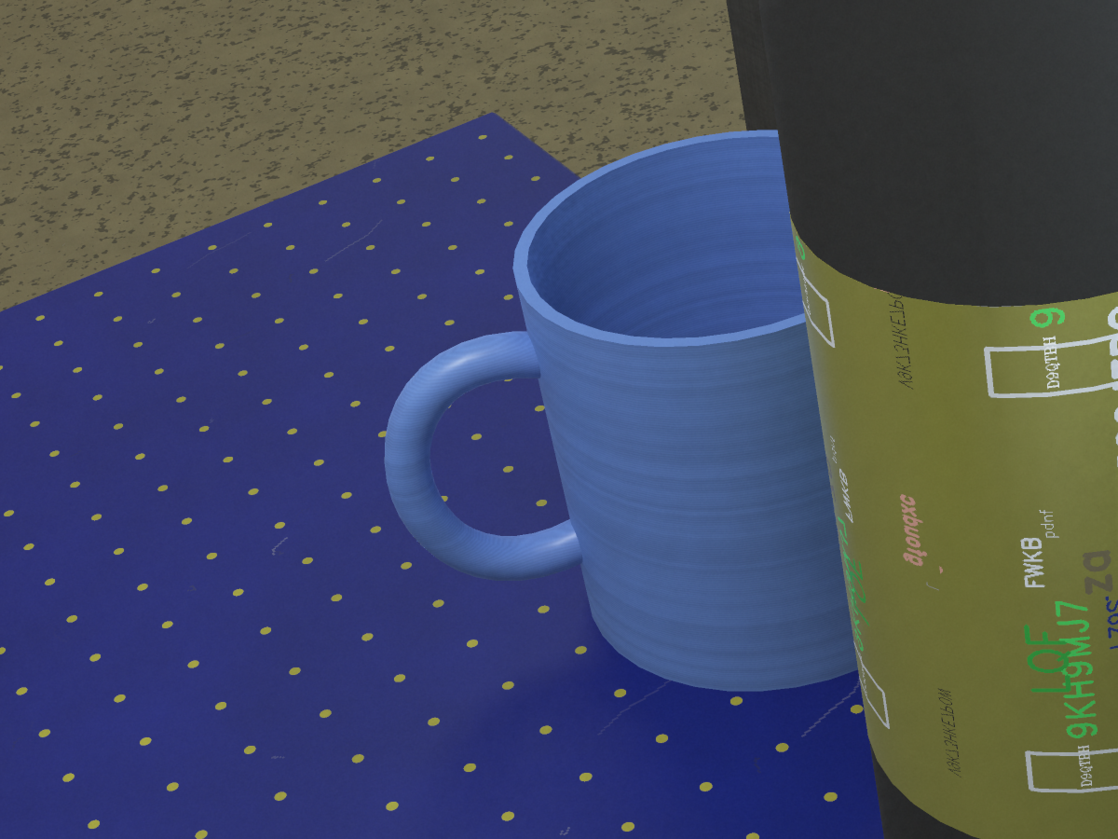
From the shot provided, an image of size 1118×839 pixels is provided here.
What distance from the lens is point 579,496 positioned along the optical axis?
1.674 feet

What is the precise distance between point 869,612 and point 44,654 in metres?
0.244

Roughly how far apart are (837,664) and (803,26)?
0.202 metres

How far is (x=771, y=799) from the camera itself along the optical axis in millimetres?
485

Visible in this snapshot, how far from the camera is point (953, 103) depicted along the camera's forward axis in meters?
0.327

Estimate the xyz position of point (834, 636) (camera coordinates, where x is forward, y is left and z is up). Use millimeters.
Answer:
(506, -58, -46)

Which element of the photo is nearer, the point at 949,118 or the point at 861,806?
the point at 949,118

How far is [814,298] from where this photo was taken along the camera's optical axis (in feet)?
1.223

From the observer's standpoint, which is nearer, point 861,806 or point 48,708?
point 861,806

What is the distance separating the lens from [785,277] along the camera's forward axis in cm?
54.8

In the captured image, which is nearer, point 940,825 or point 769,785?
point 940,825

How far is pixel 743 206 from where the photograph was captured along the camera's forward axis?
1.771ft

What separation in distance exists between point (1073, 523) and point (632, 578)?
0.159 meters

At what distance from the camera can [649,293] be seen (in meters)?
0.548

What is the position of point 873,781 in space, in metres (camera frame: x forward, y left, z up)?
(0.484, -0.064, -0.073)

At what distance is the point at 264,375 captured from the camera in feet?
2.156

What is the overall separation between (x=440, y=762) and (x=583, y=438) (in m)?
0.078

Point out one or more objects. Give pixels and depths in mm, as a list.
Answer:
- mug [662,420]: 477 mm
